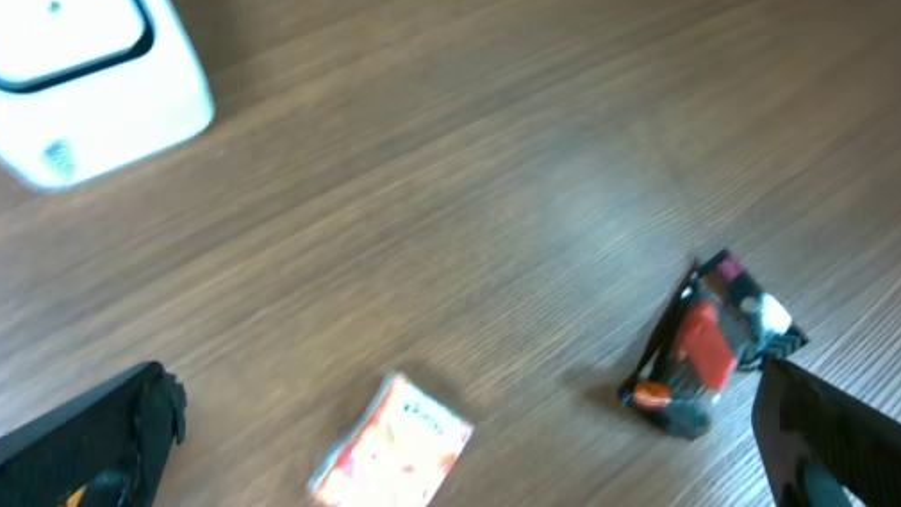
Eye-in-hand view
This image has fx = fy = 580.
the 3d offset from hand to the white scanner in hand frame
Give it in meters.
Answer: Left: 0.182m / up: 0.035m / forward: 0.180m
